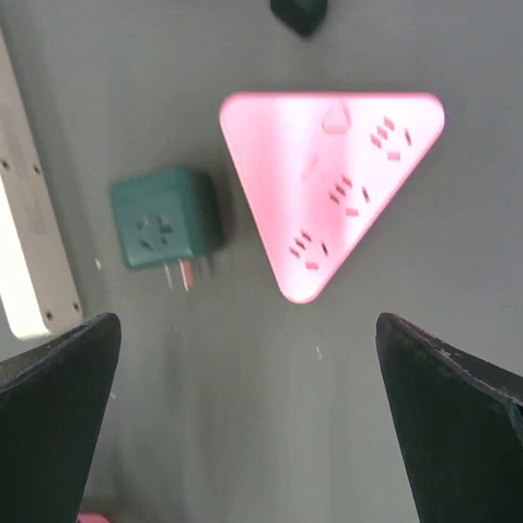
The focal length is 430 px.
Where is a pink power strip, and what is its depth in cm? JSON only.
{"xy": [322, 161], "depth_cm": 26.2}
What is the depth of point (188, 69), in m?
0.308
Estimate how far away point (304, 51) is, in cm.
29.3
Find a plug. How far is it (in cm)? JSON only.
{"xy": [166, 208], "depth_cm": 26.5}
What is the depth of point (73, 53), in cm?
32.2
